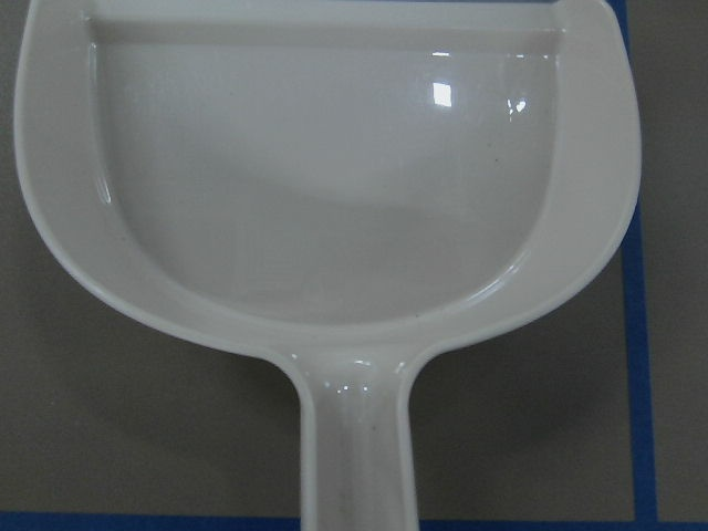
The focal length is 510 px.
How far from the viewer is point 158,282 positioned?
0.20 metres

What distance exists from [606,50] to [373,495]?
21.2cm

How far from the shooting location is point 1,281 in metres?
0.20

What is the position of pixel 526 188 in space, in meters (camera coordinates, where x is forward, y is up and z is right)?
(0.224, 0.035, 0.075)

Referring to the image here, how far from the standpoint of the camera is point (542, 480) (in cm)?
21.1

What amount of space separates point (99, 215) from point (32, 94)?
51 mm

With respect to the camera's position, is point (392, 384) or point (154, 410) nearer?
point (392, 384)

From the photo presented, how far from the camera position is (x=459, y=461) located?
209 millimetres

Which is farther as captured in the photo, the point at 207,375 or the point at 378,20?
the point at 378,20

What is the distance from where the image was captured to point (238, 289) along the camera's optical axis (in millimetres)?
206

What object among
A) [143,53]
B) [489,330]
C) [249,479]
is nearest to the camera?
[489,330]

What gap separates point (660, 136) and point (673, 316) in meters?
0.09

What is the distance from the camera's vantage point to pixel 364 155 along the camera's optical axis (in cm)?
22.1

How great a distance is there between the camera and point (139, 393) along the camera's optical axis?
202 millimetres

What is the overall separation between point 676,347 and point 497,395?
0.277ft

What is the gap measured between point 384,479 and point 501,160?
14.1 centimetres

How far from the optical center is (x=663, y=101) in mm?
245

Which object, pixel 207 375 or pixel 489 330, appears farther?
pixel 207 375

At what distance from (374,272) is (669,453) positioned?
147 millimetres

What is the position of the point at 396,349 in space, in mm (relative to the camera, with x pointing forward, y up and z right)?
(185, -29, 15)

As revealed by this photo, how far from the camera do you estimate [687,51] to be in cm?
25.1

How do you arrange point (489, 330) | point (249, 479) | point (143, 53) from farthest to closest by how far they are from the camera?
point (143, 53) > point (249, 479) > point (489, 330)

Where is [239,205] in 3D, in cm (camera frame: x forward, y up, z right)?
(21.5, 2.6, -4.8)
